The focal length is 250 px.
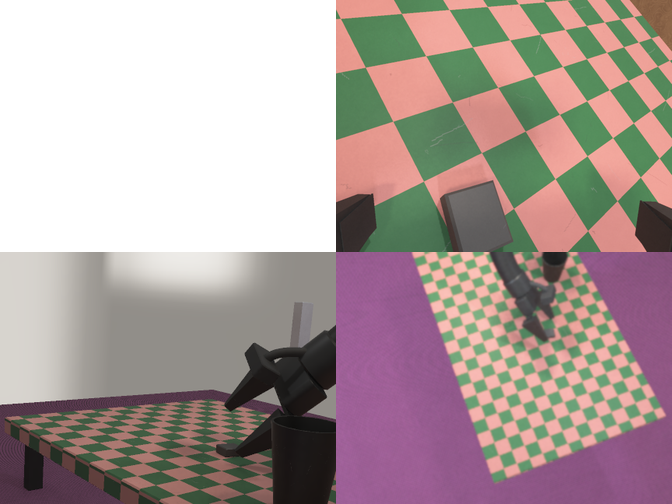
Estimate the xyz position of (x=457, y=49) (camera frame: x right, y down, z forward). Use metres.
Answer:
(-0.035, -0.057, 0.183)

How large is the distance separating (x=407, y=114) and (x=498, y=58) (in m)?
0.087

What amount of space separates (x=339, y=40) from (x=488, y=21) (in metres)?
0.113

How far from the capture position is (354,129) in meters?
0.129

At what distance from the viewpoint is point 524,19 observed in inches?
9.18

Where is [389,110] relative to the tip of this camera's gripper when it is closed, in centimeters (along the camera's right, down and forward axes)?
(-6.7, -4.6, 3.9)

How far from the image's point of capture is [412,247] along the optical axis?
117 mm

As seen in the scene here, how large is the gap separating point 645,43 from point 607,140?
19.0cm

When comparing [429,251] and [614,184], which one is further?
[614,184]

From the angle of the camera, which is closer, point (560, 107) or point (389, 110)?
point (389, 110)

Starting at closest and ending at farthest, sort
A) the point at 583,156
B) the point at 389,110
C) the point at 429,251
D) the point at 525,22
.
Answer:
the point at 429,251
the point at 389,110
the point at 583,156
the point at 525,22

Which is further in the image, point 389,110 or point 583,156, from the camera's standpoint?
point 583,156

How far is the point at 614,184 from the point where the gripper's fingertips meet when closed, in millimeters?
120

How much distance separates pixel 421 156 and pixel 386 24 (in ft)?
0.317

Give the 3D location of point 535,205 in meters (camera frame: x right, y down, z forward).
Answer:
(0.019, 0.050, 0.153)

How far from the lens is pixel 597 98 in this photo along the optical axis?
0.226 meters

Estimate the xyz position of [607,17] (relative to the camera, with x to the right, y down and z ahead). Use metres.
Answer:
(0.129, -0.135, 0.306)

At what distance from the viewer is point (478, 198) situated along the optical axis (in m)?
0.126

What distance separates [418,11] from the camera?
0.183m

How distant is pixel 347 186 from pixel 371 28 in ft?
0.337

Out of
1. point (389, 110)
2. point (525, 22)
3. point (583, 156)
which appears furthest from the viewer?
point (525, 22)

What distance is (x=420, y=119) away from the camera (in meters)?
0.147

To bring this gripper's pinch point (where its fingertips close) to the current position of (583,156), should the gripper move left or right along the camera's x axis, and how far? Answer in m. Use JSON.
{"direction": "right", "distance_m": 0.061}

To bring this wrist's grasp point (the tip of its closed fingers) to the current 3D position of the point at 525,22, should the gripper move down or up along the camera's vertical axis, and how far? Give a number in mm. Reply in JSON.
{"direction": "up", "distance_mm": 134}

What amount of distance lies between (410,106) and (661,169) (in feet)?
0.710

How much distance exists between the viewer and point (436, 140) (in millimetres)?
145

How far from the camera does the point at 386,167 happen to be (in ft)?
0.418
